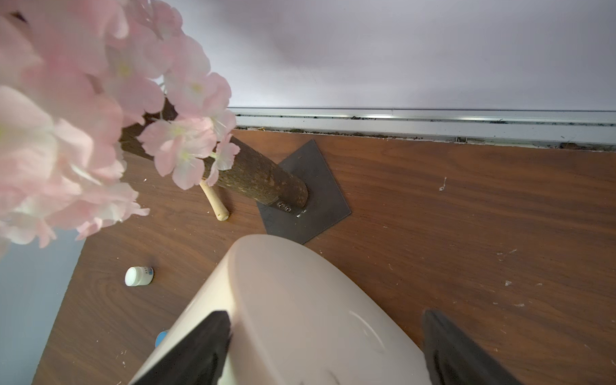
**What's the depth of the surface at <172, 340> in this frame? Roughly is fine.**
~12 cm.

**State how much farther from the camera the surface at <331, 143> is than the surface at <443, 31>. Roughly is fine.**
~17 cm.

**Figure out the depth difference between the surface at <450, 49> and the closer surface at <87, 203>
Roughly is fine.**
~11 cm.

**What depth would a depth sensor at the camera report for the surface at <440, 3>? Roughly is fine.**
~19 cm.

